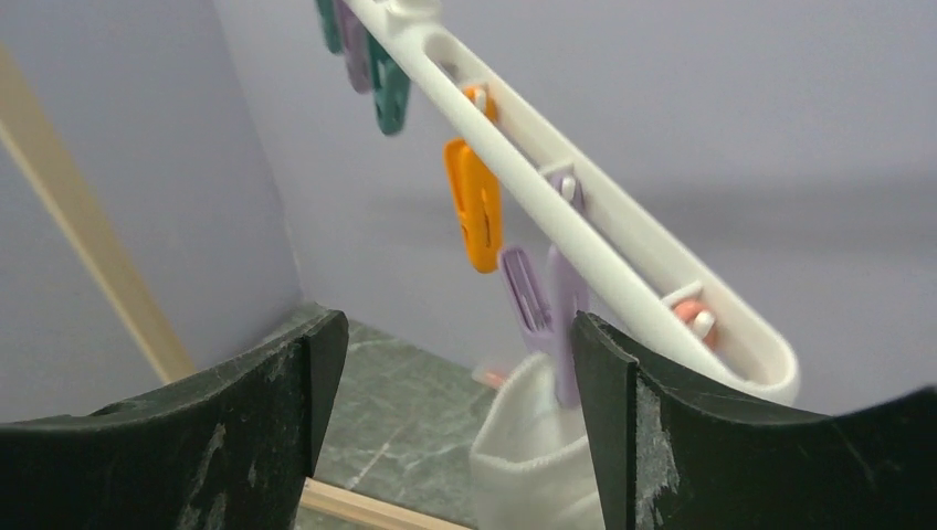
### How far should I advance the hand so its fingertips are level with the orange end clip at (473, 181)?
Approximately 6.7 centimeters.

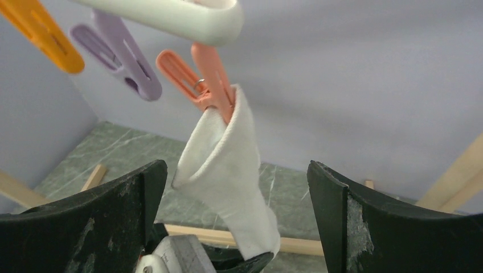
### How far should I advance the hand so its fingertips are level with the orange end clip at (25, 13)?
Approximately 5.4 centimeters.

